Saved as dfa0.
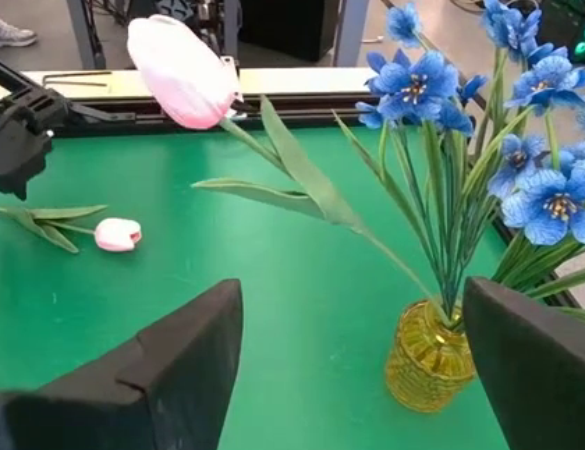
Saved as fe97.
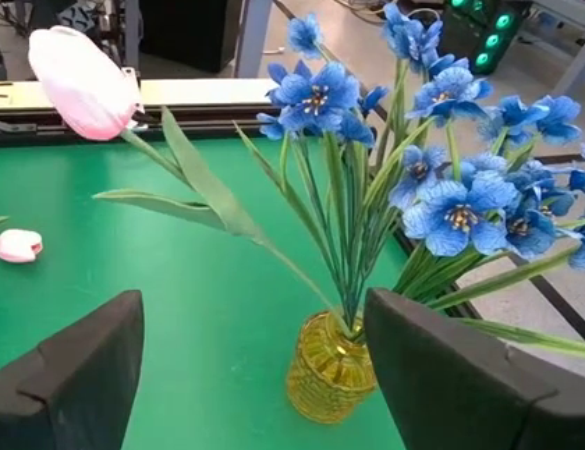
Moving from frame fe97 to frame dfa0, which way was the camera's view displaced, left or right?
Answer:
left
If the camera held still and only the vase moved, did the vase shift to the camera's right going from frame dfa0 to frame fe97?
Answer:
no
